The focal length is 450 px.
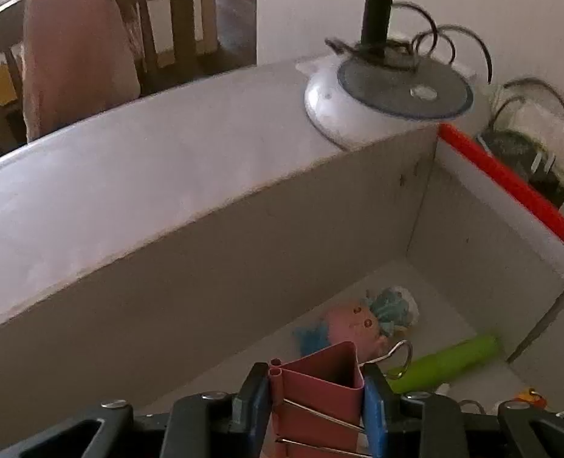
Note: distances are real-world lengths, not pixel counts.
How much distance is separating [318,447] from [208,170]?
0.247 m

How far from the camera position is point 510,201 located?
0.620 feet

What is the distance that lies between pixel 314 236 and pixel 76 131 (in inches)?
11.00

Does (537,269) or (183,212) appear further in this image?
(183,212)

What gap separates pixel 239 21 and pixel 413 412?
8.038 feet

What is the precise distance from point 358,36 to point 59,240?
58.0 cm

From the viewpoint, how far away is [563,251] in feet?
0.557

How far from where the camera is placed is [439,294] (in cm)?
26.2

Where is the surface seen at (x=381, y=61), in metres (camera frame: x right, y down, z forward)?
(0.088, -0.153, 0.387)

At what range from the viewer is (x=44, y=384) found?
15.9cm

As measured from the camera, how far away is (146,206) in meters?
0.316

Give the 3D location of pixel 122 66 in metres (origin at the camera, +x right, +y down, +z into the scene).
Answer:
(-0.297, -0.303, 0.771)

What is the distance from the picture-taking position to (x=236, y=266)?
193 millimetres

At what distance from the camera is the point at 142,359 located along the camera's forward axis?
0.190 m

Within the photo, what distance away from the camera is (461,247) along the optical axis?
23.1cm

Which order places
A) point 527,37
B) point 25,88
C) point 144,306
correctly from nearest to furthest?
point 144,306, point 527,37, point 25,88

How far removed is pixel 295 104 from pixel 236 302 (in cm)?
24.6

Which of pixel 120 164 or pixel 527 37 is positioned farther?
pixel 527 37

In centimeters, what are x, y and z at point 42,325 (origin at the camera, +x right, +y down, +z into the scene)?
(-8.6, 3.3, 14.5)

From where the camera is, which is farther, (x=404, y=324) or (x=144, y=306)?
(x=404, y=324)

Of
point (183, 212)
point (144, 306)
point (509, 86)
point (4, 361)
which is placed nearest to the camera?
point (4, 361)

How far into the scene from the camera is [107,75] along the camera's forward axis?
2.489 ft

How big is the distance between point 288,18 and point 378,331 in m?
0.766
